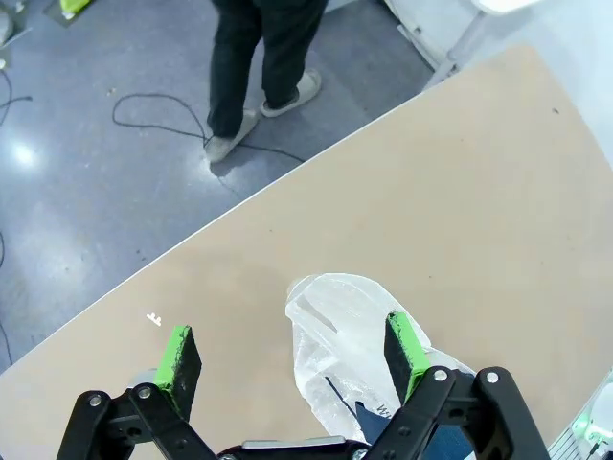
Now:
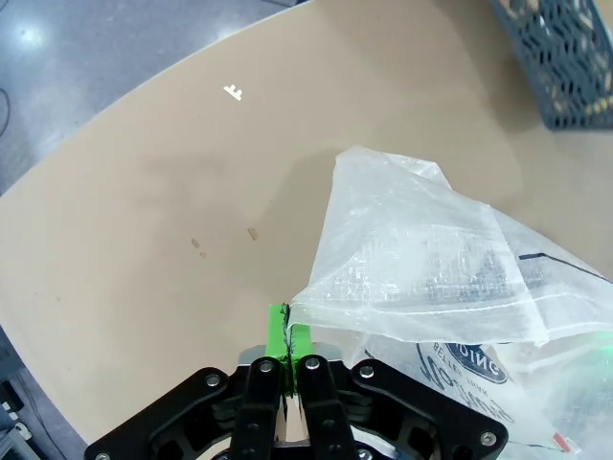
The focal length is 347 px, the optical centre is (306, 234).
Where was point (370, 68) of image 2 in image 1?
[264, 286]
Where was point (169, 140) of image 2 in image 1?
[113, 357]
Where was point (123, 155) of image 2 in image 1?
[82, 366]
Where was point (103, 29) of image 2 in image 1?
[82, 176]
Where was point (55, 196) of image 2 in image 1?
[38, 389]
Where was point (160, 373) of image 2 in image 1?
out of view
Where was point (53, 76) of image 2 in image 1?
[41, 219]
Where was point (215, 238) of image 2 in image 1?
hidden
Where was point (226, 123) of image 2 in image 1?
[153, 345]
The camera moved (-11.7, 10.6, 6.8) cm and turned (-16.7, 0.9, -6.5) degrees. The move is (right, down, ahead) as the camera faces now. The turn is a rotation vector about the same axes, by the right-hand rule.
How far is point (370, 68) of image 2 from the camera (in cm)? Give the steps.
Same point in image 1: (264, 286)
Lens distortion: too large to triangulate
Depth by eye ≈ 31.9 cm
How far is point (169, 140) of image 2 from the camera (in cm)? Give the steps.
Same point in image 1: (113, 357)
Lens distortion: too large to triangulate
Depth by eye ≈ 31.5 cm
